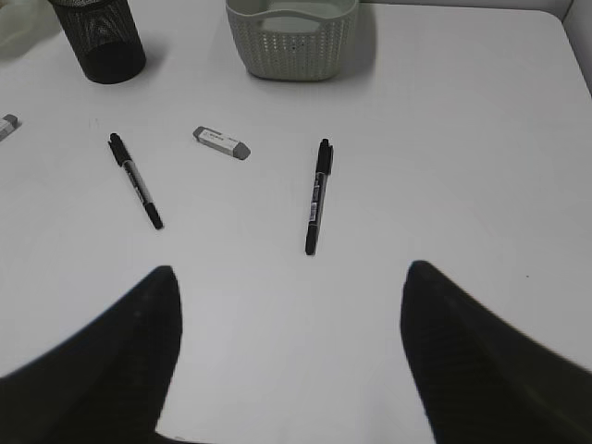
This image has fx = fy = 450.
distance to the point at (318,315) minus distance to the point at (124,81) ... -188 millimeters
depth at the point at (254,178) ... 456 millimeters
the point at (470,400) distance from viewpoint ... 82 millimeters
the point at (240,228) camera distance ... 419 millimeters
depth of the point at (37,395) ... 67 millimeters
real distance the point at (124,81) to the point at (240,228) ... 269 millimeters
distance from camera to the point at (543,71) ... 546 millimeters
